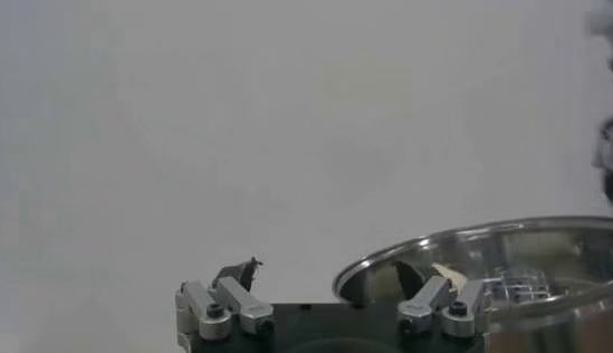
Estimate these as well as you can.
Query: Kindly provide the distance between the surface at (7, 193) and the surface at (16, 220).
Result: 53 millimetres.
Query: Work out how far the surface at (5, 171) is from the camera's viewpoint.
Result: 681 millimetres.
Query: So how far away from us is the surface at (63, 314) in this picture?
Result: 687 millimetres.
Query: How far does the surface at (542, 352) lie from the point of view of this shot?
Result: 229 millimetres.
